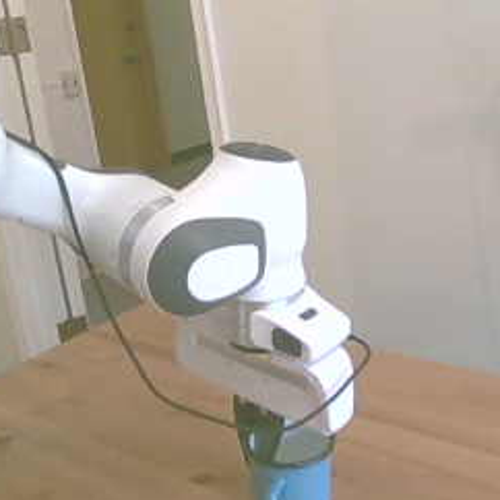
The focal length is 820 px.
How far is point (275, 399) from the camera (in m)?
0.77
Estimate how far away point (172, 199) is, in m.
0.68
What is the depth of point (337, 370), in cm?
72.7
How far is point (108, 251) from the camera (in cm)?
69.1
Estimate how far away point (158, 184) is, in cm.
71.7
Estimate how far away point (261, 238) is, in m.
0.68
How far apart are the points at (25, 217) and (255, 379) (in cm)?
26.5
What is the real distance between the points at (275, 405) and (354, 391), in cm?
7.8
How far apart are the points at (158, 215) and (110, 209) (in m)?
0.06
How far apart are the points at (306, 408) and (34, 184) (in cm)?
31.2
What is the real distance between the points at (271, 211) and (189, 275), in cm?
9.7
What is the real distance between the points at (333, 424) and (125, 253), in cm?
24.2
